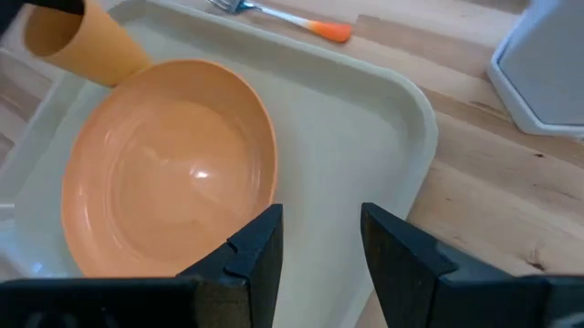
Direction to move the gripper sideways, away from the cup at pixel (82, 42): right.
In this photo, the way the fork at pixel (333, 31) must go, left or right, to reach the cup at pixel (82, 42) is left.
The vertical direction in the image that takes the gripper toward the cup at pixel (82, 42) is up.
